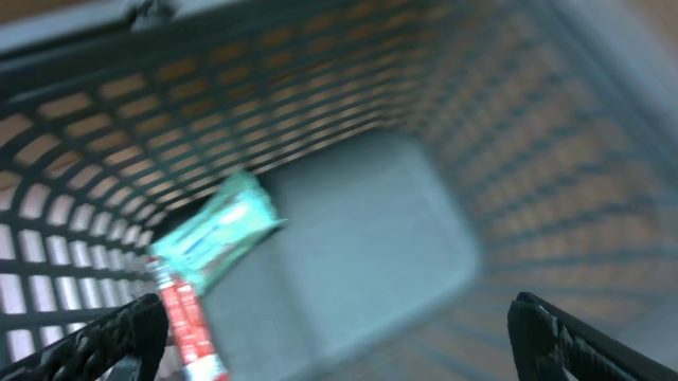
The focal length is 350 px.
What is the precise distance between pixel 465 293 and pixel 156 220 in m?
0.365

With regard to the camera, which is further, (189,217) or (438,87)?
(189,217)

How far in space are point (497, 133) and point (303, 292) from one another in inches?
10.62

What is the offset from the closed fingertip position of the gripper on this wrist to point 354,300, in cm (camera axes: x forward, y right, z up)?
(30.2, 1.7, -9.2)

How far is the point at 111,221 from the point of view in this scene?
0.325 m

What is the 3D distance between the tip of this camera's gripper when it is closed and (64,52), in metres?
0.218

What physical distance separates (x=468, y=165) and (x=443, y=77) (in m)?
0.103

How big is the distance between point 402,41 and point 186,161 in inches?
9.32

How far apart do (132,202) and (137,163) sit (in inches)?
2.34

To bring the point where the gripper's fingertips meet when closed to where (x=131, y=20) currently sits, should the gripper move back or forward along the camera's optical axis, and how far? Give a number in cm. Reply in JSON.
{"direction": "forward", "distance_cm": 10.6}

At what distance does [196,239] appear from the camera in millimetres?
384

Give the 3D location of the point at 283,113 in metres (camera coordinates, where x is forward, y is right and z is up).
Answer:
(0.344, -0.057, 0.077)

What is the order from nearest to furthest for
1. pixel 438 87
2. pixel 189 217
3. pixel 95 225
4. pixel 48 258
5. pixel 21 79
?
pixel 21 79
pixel 48 258
pixel 95 225
pixel 438 87
pixel 189 217

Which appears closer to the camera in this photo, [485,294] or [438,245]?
[485,294]

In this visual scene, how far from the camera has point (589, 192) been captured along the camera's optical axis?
0.935ft

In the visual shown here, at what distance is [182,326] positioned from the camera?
36.2cm

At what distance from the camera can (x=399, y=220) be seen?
0.433 metres

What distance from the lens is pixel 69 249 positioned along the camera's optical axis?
267 millimetres

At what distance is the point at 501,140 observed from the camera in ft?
1.114

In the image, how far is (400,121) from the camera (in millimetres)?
449

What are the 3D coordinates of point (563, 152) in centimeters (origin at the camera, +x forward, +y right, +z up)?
(29.1, 19.0, 3.2)

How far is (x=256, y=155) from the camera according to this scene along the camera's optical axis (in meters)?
0.389

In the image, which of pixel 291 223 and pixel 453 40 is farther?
pixel 291 223

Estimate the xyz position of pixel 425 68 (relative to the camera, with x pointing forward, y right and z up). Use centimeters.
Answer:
(37.1, 9.2, 13.3)

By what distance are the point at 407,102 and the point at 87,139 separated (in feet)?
1.059

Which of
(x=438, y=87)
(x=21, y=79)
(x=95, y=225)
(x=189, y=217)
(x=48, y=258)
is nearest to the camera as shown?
(x=21, y=79)

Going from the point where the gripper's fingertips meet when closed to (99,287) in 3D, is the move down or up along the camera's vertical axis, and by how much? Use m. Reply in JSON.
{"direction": "down", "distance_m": 0.047}
